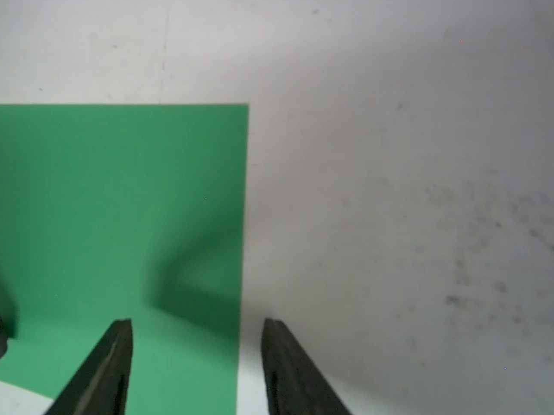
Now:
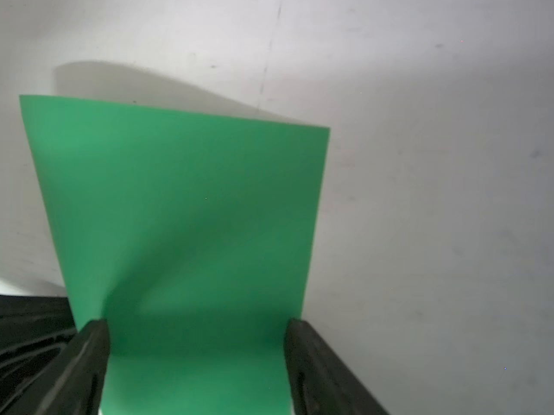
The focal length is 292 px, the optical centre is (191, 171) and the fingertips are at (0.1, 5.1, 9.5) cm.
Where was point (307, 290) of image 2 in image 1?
[244, 269]
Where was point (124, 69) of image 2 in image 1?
[25, 55]
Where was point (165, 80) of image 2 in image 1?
[68, 64]
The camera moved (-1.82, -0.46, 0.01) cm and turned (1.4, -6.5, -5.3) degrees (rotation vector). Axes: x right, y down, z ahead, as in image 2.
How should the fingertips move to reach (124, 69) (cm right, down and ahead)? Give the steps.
Same point in image 1: (25, 55)
Lens distortion: small
Without the rotation = (25, 55) rotated by (-1.4, 6.5, 5.3) degrees = (78, 57)
Disparity in x = 78 - 124 = -46 px
Pixels from centre = 78 - 191 = -113 px
Depth = (focal length × move right - pixels from centre × move ahead) / disparity = (292 × (-1.82) - (-113) × 0.01) / (-46) = (-531.44 - (-1.13)) / (-46) = -530.31 / (-46) = 11.5 cm
Right of the camera ≈ -2.7 cm
Down from the camera ≈ -3.8 cm
Offset = (right, down, depth) - fingertips = (-2.7, -3.8, 11.5) - (0.1, 5.1, 9.5) = (-2.8, -8.9, 2.0) cm
Would closing now pinch that exact spot? no
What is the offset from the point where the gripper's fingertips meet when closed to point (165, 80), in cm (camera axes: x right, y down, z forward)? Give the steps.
Same point in image 1: (68, 64)
Lens distortion: small
Without the rotation = (68, 64) rotated by (-1.4, 6.5, 5.3) degrees = (116, 67)
Disparity in x = 116 - 165 = -49 px
Pixels from centre = 116 - 191 = -75 px
Depth = (focal length × move right - pixels from centre × move ahead) / disparity = (292 × (-1.82) - (-75) × 0.01) / (-49) = (-531.44 - (-0.75)) / (-49) = -530.69 / (-49) = 10.8 cm
Right of the camera ≈ -1.0 cm
Down from the camera ≈ -3.1 cm
Offset = (right, down, depth) - fingertips = (-1.0, -3.1, 10.8) - (0.1, 5.1, 9.5) = (-1.1, -8.2, 1.3) cm
Would closing now pinch that exact spot? no
